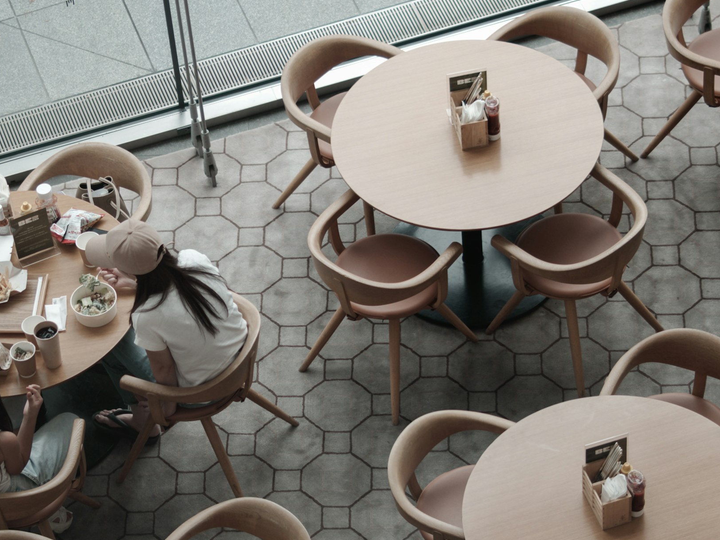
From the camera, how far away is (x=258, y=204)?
811cm

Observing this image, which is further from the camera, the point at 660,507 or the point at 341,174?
the point at 341,174

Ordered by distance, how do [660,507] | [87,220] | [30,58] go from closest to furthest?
[660,507] < [87,220] < [30,58]

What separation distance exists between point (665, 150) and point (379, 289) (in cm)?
214

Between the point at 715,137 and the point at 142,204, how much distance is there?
301cm

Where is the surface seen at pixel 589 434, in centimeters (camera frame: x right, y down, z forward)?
(87, 62, 582)

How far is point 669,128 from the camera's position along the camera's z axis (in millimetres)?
7857

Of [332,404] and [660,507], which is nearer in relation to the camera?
[660,507]

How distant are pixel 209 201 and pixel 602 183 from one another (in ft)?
6.66

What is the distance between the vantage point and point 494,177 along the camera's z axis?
6.82 m

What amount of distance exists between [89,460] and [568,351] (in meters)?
2.25

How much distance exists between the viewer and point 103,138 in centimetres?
847

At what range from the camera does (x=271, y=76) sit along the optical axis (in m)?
8.59

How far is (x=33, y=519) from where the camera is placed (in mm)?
6311

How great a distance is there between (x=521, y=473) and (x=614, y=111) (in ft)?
9.97

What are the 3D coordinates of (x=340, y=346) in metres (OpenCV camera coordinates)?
(-0.09, 0.37, 7.48)

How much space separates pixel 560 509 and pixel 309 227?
2.72m

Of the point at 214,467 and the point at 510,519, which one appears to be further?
the point at 214,467

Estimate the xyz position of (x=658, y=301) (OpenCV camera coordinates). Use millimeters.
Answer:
(1420, 150, 7364)

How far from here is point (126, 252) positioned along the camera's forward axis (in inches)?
237

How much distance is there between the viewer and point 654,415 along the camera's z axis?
19.2 feet

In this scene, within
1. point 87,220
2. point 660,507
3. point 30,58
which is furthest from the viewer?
point 30,58

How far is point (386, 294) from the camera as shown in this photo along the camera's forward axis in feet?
22.0
